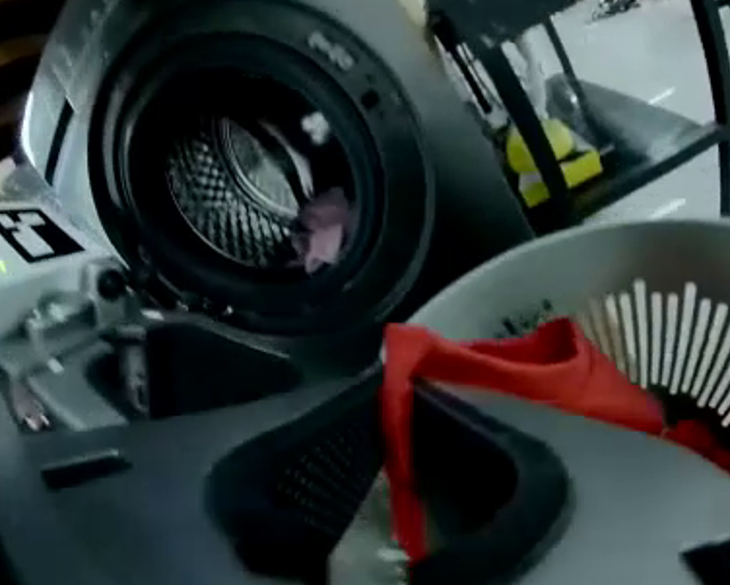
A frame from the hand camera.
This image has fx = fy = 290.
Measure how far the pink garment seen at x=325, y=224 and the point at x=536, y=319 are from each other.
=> 37.9 cm
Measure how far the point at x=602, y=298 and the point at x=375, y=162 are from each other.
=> 27.3 cm
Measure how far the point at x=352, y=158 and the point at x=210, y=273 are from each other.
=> 31.2 cm
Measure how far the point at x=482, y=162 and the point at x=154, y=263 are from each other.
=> 50.2 cm
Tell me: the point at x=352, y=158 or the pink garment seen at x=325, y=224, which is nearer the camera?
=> The point at x=352, y=158
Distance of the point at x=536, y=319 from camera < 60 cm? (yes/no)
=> Yes
